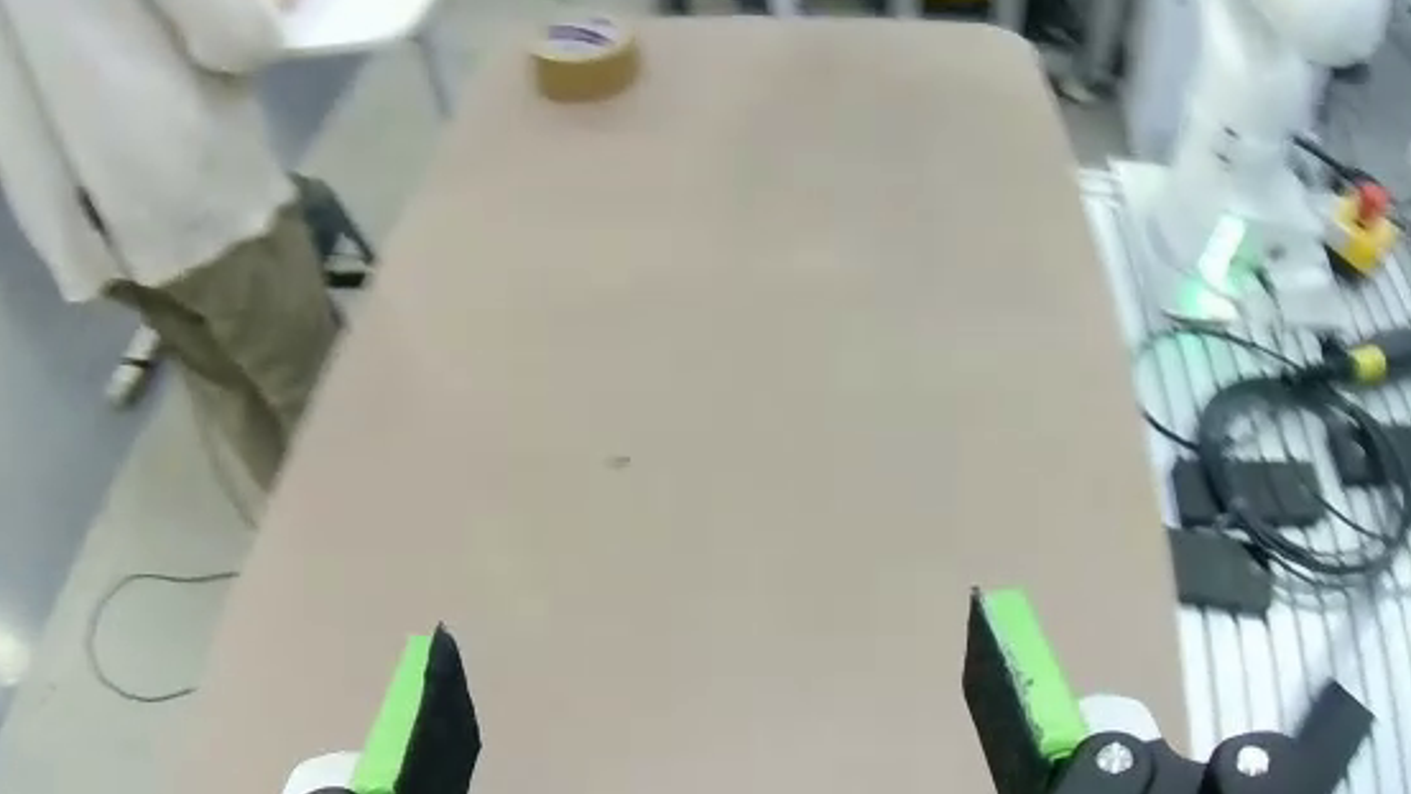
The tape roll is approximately 102 mm in width.
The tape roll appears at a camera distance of 849 mm.
